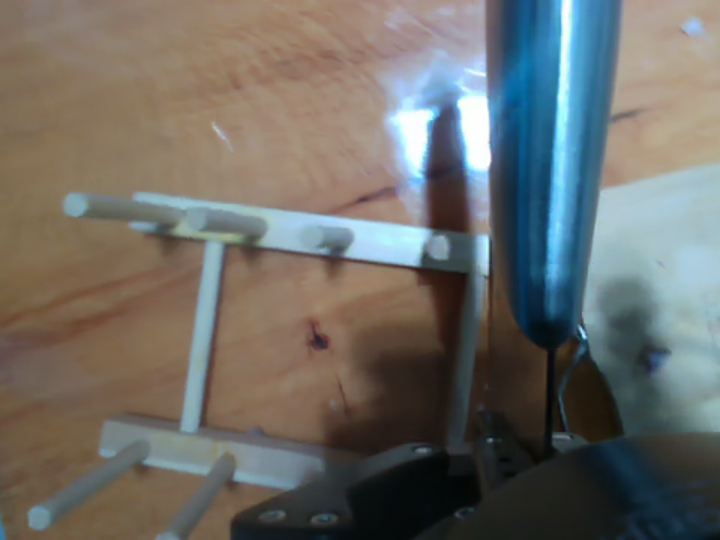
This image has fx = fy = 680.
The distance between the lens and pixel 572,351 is 0.337m.
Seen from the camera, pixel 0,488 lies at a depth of 0.379m.
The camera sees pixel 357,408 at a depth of 0.355m.
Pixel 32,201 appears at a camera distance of 0.365m.
